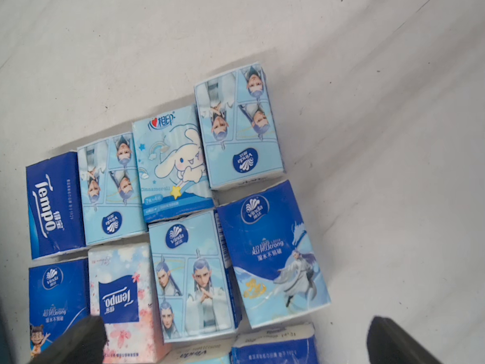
Seen from the wrist camera, is moving the light-blue packet at x=113, y=220 toward the blue packet at x=234, y=108 a move to the right or to the left?
Right.
Would a 0.9 in gap between the fingers be wide enough for the blue packet at x=234, y=108?
Nope.
To get the light-blue packet at x=113, y=220 onto the blue packet at x=234, y=108, is the required image direction down or up?
Up.
